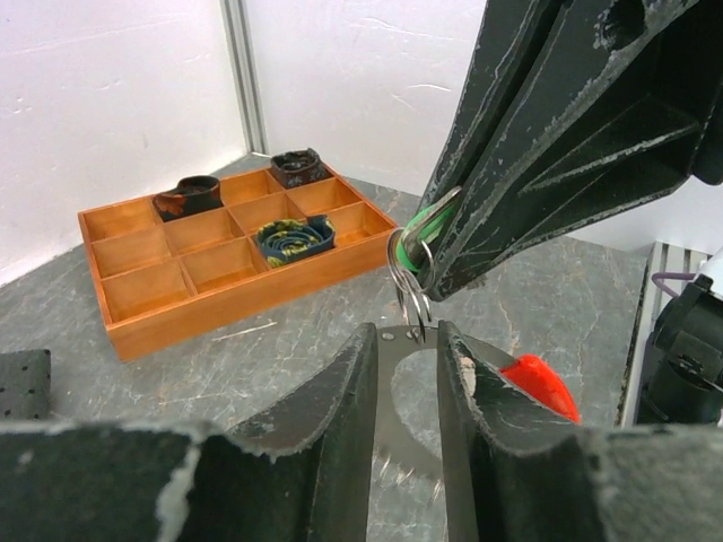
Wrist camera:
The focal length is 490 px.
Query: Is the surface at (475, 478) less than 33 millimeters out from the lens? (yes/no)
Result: no
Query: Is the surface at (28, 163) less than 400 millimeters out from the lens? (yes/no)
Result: no
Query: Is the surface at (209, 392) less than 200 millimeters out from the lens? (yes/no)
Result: no
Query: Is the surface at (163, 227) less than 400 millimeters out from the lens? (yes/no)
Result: no
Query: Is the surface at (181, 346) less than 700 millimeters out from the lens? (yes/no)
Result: yes
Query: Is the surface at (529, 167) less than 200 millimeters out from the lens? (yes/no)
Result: yes
